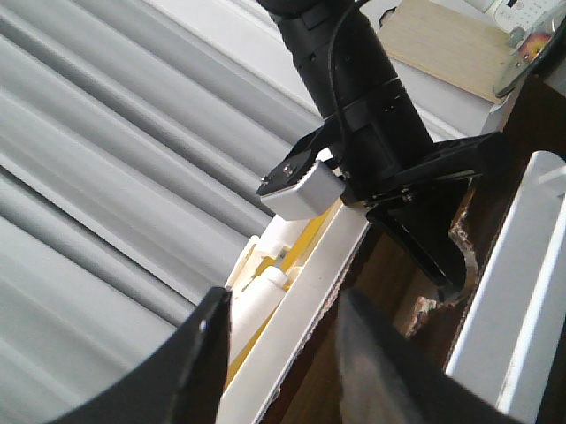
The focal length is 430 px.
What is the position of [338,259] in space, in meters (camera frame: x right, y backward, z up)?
(0.044, -0.348, -0.052)

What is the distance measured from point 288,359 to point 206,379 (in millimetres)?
228

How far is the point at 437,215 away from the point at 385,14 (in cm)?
122.4

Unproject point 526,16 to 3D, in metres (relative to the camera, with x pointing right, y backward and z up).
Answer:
(0.593, -1.072, 0.434)

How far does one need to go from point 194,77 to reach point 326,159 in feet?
2.841

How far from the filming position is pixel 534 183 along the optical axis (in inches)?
9.57

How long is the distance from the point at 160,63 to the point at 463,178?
3.039ft

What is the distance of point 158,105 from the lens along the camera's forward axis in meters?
1.032

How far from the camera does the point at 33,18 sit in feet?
3.419

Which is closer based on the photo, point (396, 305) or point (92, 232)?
point (396, 305)

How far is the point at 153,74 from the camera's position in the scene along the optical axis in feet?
3.386

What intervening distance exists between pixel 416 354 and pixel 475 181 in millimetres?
189

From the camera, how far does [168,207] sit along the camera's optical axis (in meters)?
0.878

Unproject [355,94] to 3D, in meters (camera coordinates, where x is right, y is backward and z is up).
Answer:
(0.044, -0.263, 0.060)

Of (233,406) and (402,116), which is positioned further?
(233,406)

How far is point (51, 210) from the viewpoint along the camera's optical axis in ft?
2.736

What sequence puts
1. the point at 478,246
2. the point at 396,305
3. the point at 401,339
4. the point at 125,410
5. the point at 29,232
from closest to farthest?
1. the point at 125,410
2. the point at 401,339
3. the point at 478,246
4. the point at 396,305
5. the point at 29,232

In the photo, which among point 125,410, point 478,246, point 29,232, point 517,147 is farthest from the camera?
point 29,232

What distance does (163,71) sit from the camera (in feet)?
3.372

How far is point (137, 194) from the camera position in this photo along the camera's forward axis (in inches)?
34.79

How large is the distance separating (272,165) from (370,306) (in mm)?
920

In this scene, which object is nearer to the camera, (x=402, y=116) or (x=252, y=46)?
(x=402, y=116)

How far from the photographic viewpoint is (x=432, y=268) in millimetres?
280
